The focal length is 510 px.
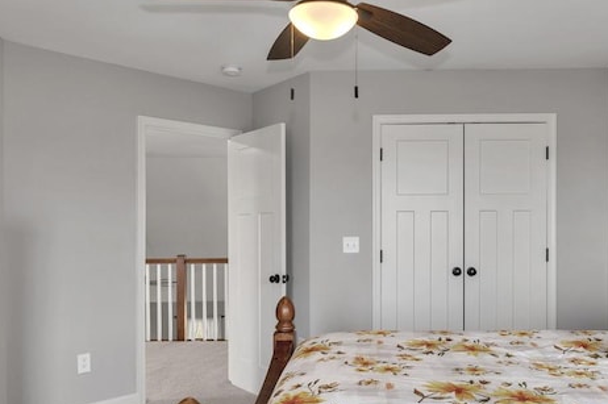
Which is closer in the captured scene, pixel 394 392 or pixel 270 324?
pixel 394 392

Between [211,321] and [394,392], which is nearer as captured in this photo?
[394,392]

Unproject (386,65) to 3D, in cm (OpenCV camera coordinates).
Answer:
(59, -97, 364)

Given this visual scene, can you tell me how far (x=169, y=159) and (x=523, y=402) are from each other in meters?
7.28

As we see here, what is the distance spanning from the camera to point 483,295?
3.67m

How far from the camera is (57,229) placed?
3.58 m

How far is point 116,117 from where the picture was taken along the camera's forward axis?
3.83 metres

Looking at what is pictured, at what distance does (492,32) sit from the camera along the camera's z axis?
117 inches

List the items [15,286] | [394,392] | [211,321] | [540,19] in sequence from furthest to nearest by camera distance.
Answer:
[211,321] > [15,286] > [540,19] > [394,392]

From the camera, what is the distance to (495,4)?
8.55 ft

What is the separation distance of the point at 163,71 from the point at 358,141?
5.05 feet

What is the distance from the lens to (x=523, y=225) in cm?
365

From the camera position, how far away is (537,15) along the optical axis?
271 centimetres

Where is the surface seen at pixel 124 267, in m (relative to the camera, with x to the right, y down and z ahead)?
(-1.29, 0.48, 3.84)

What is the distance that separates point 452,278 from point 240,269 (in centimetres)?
171

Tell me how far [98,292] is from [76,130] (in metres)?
1.13

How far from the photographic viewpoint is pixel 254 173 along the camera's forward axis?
4142mm

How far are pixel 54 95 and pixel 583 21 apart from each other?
10.9 feet

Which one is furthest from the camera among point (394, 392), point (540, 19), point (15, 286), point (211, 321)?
point (211, 321)

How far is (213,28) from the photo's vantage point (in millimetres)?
3061

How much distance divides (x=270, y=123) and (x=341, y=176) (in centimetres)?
86

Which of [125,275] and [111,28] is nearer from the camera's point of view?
[111,28]

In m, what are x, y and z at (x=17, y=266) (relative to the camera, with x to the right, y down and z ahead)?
(-1.81, 0.41, 3.44)
